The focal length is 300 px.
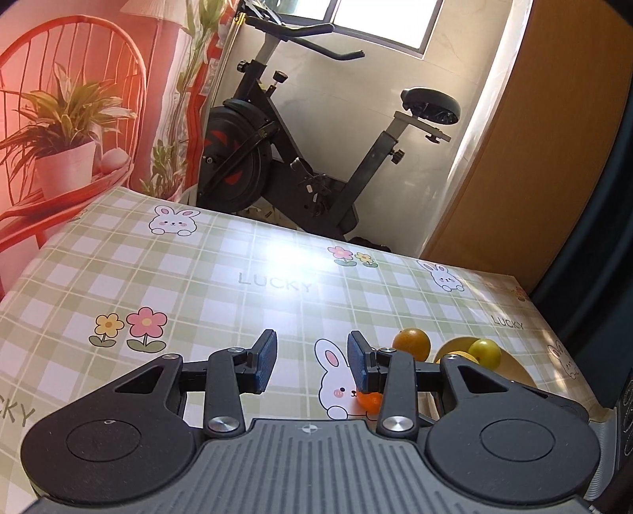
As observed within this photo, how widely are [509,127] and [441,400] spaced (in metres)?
0.65

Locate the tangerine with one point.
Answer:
[368,399]

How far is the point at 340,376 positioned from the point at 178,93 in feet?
2.74

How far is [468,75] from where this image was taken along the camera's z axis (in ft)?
2.88

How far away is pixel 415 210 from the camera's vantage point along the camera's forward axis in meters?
1.30

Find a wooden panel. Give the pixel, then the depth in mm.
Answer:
(534,138), 461 mm

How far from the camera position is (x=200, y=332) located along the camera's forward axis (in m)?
0.26

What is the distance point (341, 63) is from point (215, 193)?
789 millimetres

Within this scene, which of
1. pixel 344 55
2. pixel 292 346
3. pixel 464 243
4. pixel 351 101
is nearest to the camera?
pixel 292 346

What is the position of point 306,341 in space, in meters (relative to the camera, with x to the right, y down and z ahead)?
(-0.005, 0.076, 0.291)

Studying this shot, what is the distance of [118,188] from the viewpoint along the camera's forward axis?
415 millimetres

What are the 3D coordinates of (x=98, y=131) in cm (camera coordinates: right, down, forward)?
(-40.2, -25.5, 41.0)

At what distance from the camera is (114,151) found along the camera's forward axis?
18.62 inches

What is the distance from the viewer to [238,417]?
2.49 inches

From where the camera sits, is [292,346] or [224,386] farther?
[292,346]

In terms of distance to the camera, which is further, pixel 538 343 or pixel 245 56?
pixel 245 56

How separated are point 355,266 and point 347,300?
0.273 ft

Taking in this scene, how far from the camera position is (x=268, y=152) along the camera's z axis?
106.1 cm

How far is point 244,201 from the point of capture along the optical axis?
3.881 feet
